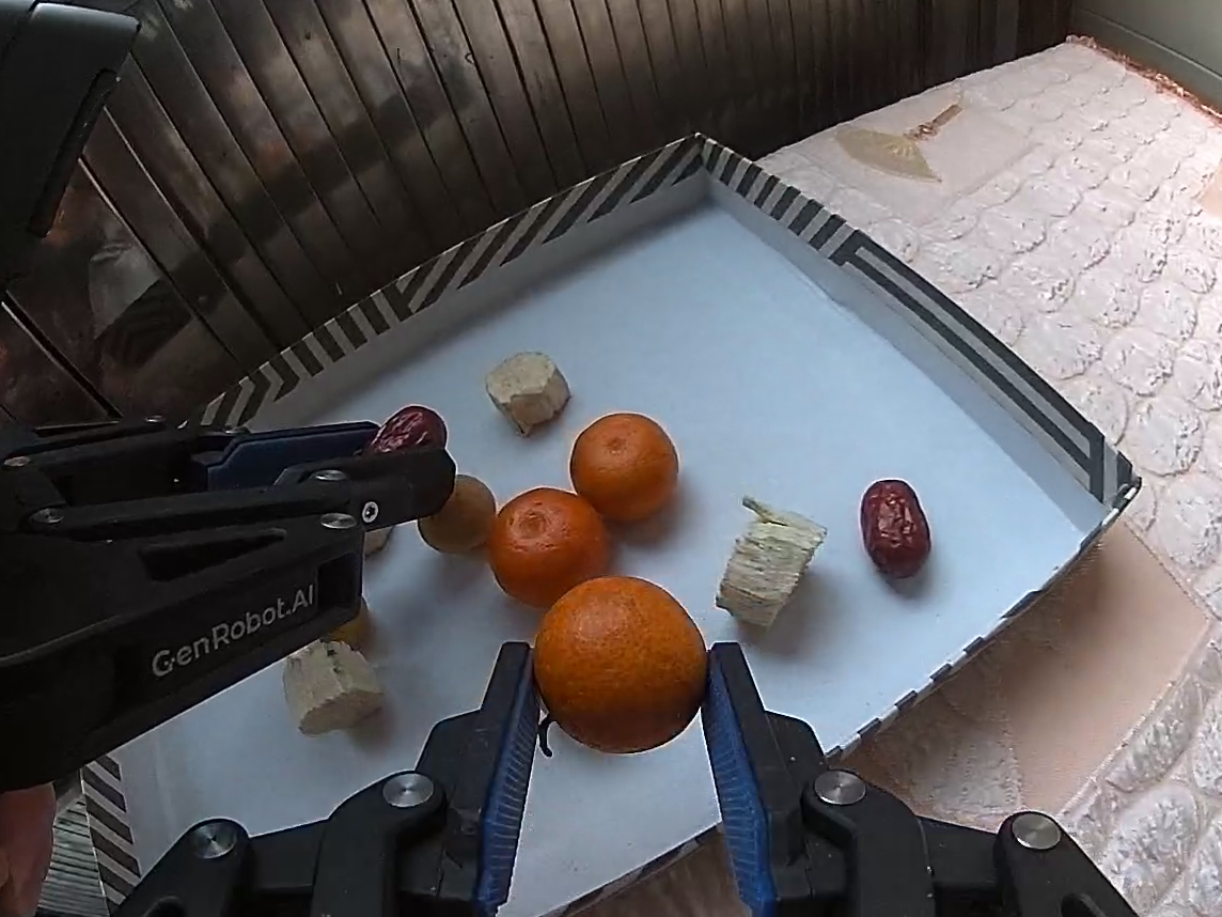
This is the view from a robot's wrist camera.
In the camera's view, which way would the mandarin located at x=616, y=656 need to slide to line up with the dark red date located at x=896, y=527: left or right?
A. right
B. left
A.
Which side of the mandarin located at x=616, y=656 is the inner side, facing the dark red date, in the image, left or right?
A. left
B. right
B.
With focus locked on the mandarin located at x=616, y=656, does the dark red date sit in front of the focus or behind the focus?
A. in front of the focus
B. behind the focus
B.
Starting at the camera, which would the arm touch after the longer straight move, the dark red date or the mandarin located at x=616, y=656?
A. the mandarin
B. the dark red date
B.
